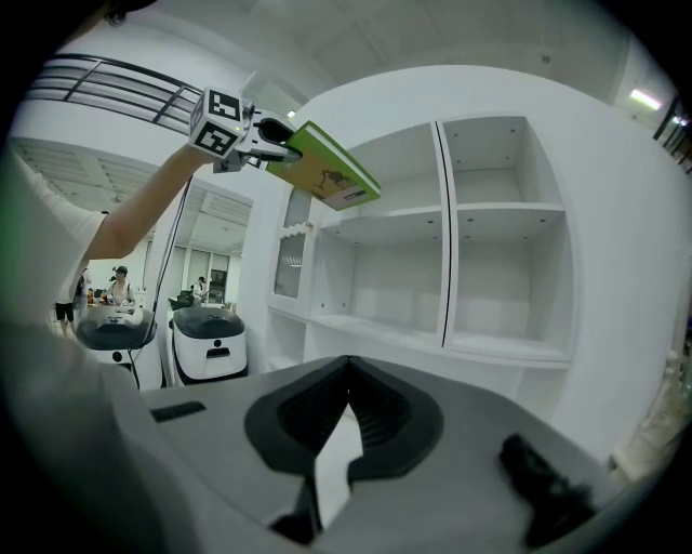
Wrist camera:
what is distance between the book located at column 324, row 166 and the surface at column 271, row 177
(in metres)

1.764 metres

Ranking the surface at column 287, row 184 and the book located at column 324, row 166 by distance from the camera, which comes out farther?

the surface at column 287, row 184

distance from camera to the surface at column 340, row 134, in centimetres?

98.9 centimetres

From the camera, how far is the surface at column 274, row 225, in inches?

52.8 inches

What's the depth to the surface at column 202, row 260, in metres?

3.942 metres

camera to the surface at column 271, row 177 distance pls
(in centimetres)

159.6 centimetres

